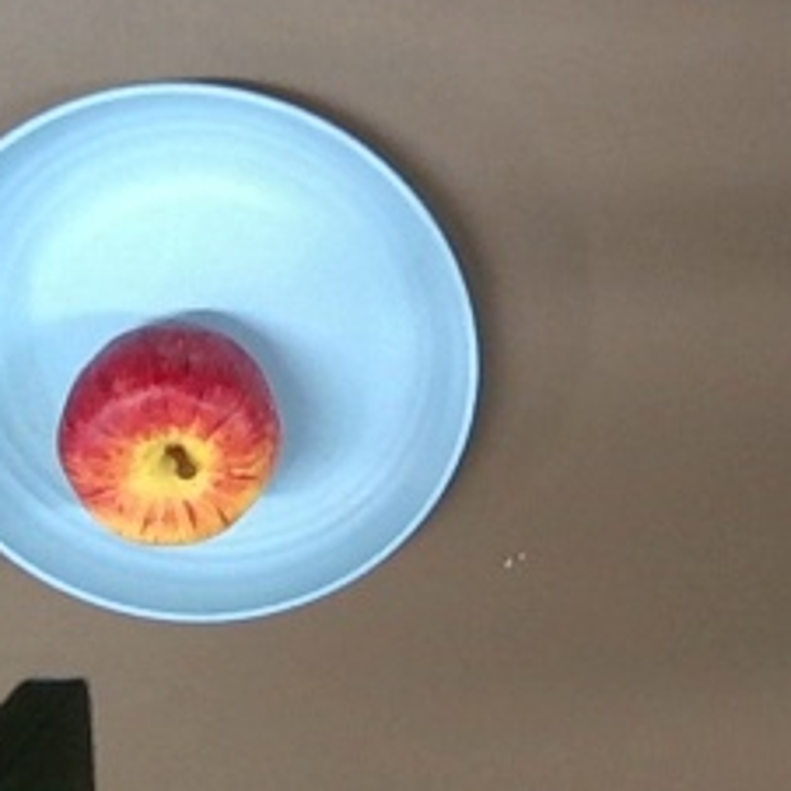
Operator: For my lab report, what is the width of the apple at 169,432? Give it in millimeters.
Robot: 71 millimeters
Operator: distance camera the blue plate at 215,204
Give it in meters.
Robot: 0.478 meters
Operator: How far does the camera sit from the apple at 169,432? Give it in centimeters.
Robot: 43.6 centimeters
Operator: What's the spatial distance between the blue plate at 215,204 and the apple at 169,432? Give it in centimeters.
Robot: 8.6 centimeters
